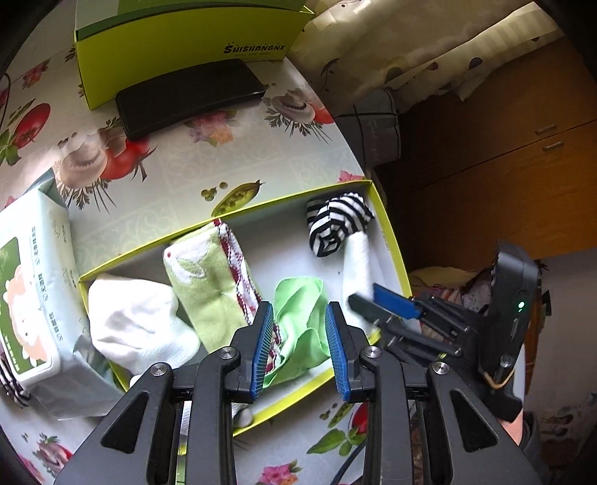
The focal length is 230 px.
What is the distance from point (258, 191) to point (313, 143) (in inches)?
3.92

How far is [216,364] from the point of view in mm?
72

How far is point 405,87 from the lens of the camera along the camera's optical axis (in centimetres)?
54.0

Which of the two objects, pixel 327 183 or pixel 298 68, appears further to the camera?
pixel 298 68

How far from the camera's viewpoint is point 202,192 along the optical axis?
185 millimetres

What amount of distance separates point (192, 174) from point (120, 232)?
8.2cm

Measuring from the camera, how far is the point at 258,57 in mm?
227

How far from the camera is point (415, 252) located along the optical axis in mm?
975

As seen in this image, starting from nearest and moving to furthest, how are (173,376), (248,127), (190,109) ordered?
(173,376)
(190,109)
(248,127)

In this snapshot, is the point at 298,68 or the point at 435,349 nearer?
the point at 435,349

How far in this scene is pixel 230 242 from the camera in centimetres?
14.9

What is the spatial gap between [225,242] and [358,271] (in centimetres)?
12.5

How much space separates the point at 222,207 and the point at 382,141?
1.839ft

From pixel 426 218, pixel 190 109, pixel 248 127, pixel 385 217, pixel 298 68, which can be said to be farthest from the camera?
pixel 426 218

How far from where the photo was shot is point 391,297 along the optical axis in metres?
0.201

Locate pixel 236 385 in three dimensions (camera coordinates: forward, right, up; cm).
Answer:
(6.7, -2.1, -4.6)

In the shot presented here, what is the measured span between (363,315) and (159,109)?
27.5 centimetres

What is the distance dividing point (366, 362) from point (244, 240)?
0.477 feet

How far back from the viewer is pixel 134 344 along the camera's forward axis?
10.9 centimetres

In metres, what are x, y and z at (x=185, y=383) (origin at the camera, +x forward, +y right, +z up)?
(0.065, -0.040, -0.048)

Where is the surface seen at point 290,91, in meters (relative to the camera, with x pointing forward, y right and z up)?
(0.250, -0.009, 0.209)

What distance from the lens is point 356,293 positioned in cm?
20.2

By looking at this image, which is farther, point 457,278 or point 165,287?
point 457,278
